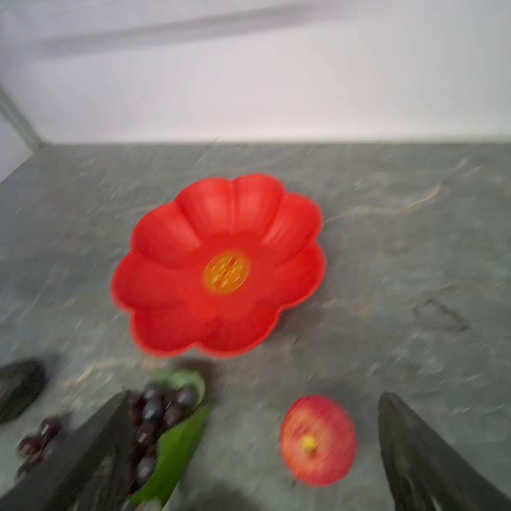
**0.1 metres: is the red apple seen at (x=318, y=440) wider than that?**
No

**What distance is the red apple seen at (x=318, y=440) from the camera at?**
Roughly 0.206 metres

